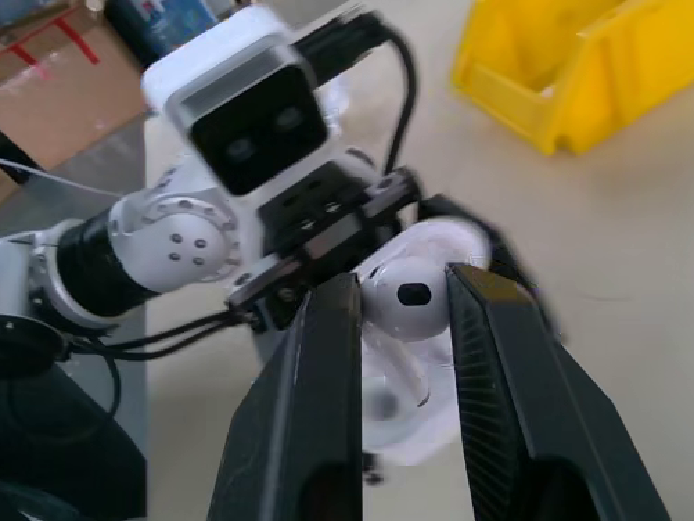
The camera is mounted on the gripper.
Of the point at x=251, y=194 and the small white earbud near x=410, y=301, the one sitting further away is the point at x=251, y=194.
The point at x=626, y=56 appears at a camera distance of 27.8 cm.
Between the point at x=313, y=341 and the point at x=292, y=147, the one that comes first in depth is the point at x=313, y=341.
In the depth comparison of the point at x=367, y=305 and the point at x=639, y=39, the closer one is the point at x=367, y=305.
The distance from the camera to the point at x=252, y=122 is 16.5 cm.
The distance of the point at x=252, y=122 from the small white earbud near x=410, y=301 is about 9.0 cm.
